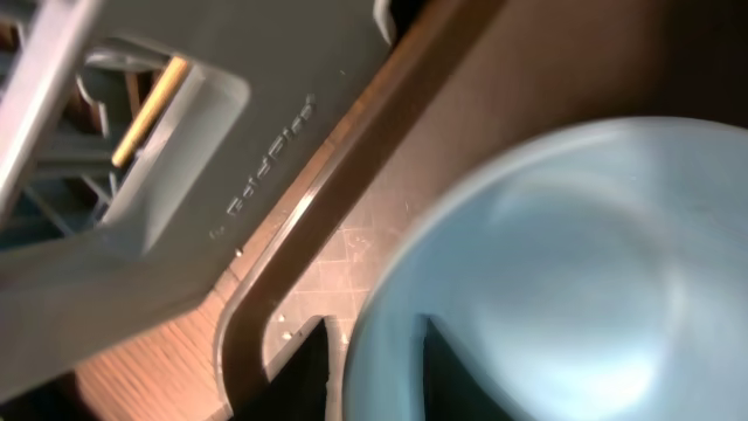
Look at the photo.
Would the tool's pointing direction hit within 28 mm of the light blue bowl at (x=562, y=269)? True or false? Answer: False
Estimate how far the brown serving tray at (x=386, y=129) sits to the left or right of the gripper tips. No need to be exact. Answer in a sentence. Answer: Compared with the fingertips, the brown serving tray at (x=386, y=129) sits off to the side by 5 mm to the right.
Is the brown serving tray at (x=386, y=129) beyond where the jaws end up after a 53 mm advance along their pointing direction? True or false? Answer: True
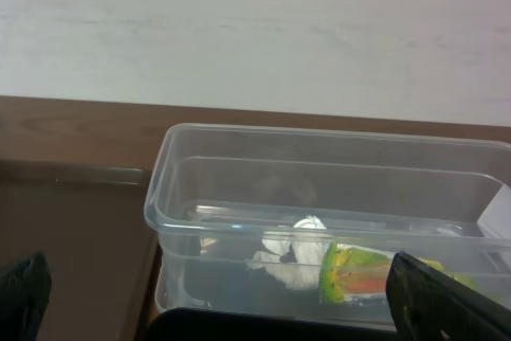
Estimate how far the white tissue at (x=295, y=245) sits to the left or right of the gripper tips. No need to be exact. Answer in a sentence. Answer: Compared with the fingertips, the white tissue at (x=295, y=245) sits off to the side by 55 mm to the right.
Is the yellow-green wrapper at (x=367, y=272) beyond where the jaws end up after a 57 mm advance along their pointing direction? True or false? Answer: True
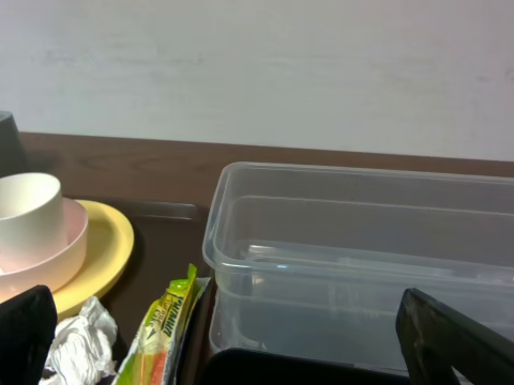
Estimate how far the plate at (x=106, y=245) sits to the left or right of the gripper tips. No need to be exact. Answer in a sentence. Answer: Compared with the fingertips, the plate at (x=106, y=245) sits off to the side by 123 mm to the left.
Is the plate at (x=106, y=245) beyond where the jaws end up after a 100 mm advance along their pointing direction? True or false? Answer: True
